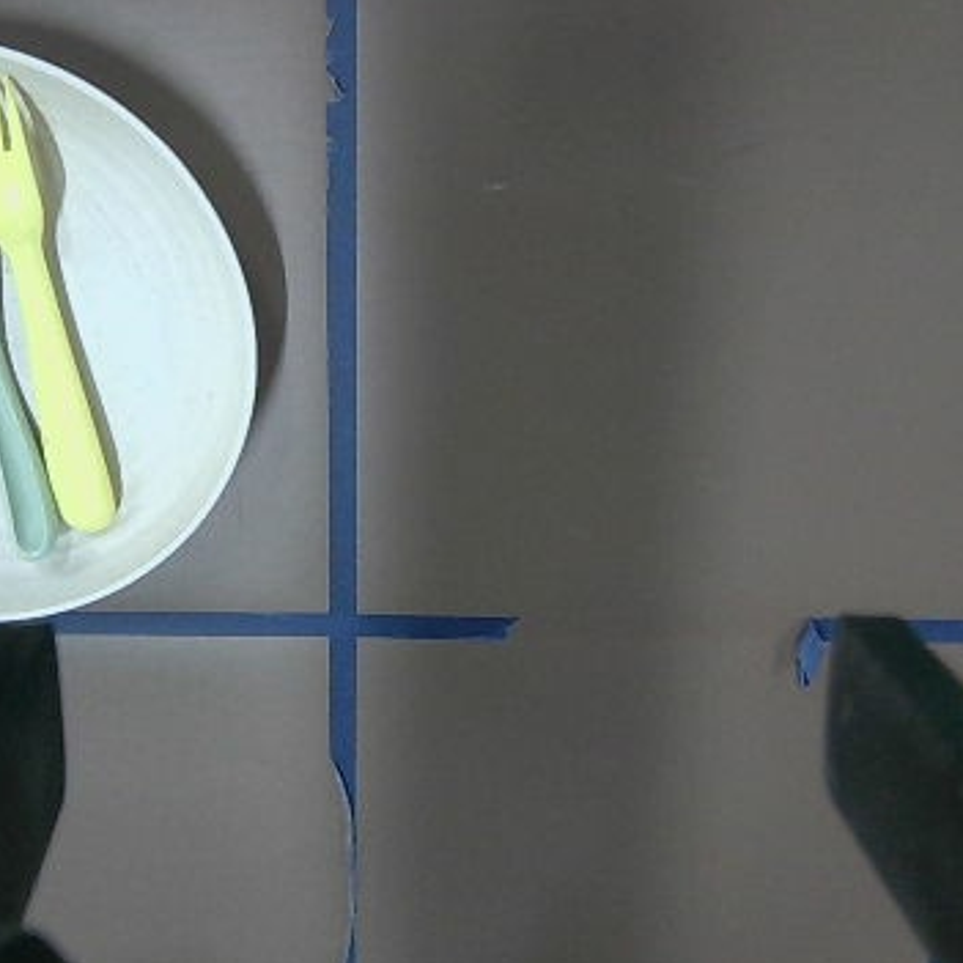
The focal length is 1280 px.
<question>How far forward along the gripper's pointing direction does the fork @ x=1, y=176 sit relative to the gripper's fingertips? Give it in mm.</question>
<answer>Approx. 253 millimeters.</answer>
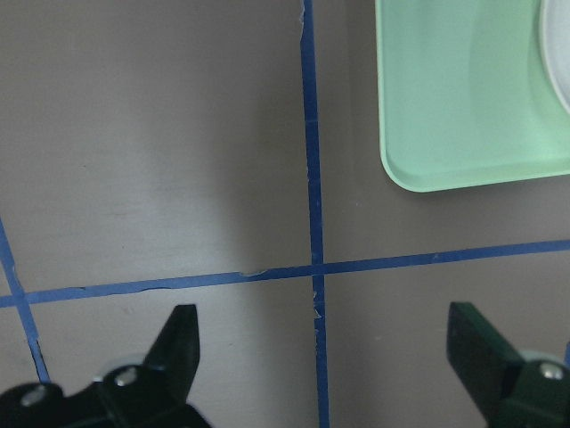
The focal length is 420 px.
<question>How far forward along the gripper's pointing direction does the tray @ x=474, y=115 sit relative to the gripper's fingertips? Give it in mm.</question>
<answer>Approx. 179 millimeters.</answer>
